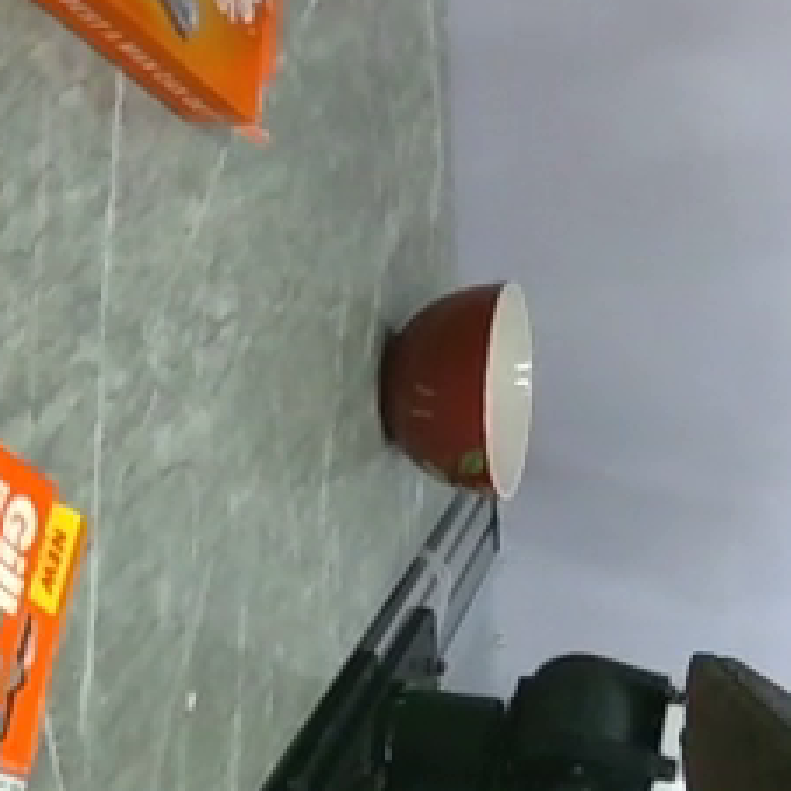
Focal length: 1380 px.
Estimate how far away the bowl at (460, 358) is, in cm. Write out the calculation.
Real size ≈ 10.0 cm
Edge pixels: (456, 292), (456, 484)
Apparent size = 484 − 292 = 192 px
Distance = focal length × real size / apparent size = 1380 × 10.0 / 192 = 71.9 cm
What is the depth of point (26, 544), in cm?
35.6
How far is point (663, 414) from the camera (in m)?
0.92
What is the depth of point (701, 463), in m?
0.92
